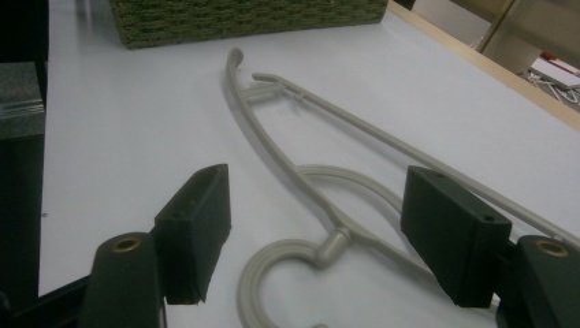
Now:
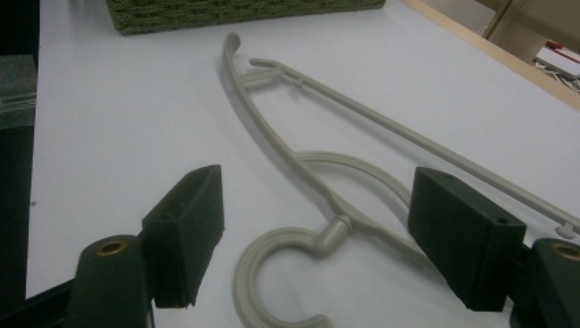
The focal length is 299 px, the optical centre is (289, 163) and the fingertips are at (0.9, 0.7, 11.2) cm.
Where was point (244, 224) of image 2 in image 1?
[247, 235]
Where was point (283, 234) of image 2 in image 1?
[285, 246]
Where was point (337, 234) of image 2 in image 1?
[337, 246]
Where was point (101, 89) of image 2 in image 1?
[109, 102]
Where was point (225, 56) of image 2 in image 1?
[228, 70]
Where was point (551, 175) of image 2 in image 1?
[541, 188]
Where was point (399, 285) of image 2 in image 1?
[396, 295]
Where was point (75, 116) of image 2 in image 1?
[84, 128]
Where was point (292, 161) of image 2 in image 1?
[293, 175]
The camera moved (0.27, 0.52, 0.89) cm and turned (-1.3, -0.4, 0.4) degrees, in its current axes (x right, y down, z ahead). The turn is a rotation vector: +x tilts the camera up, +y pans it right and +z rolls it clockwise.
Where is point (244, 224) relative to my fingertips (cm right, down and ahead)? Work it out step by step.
Same point in image 1: (247, 235)
Lens distortion: small
With the camera's turn undone = (247, 235) rotated by (1.3, 0.4, -0.4) degrees = (250, 228)
Parallax in x = 250 - 244 = 6 px, too small to triangulate
Estimated depth ≈ 19.4 cm
Right of the camera = (x - centre x) · depth / focal length = (244 - 289) · 19.4 / 299 = -2.9 cm
Down from the camera = (y - centre y) · depth / focal length = (224 - 163) · 19.4 / 299 = 4.0 cm
Offset = (right, down, depth) - fingertips = (-2.9, 4.0, 19.4) - (0.9, 0.7, 11.2) = (-3.8, 3.3, 8.2) cm
Between the fingers? no
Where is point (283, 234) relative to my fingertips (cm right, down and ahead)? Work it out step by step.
Same point in image 1: (285, 246)
Lens distortion: small
With the camera's turn undone = (285, 246) rotated by (1.3, 0.4, -0.4) degrees = (288, 239)
Parallax in x = 288 - 283 = 5 px, too small to triangulate
Estimated depth ≈ 19.1 cm
Right of the camera = (x - centre x) · depth / focal length = (283 - 289) · 19.1 / 299 = -0.4 cm
Down from the camera = (y - centre y) · depth / focal length = (234 - 163) · 19.1 / 299 = 4.5 cm
Offset = (right, down, depth) - fingertips = (-0.4, 4.5, 19.1) - (0.9, 0.7, 11.2) = (-1.3, 3.8, 7.9) cm
Between the fingers? no
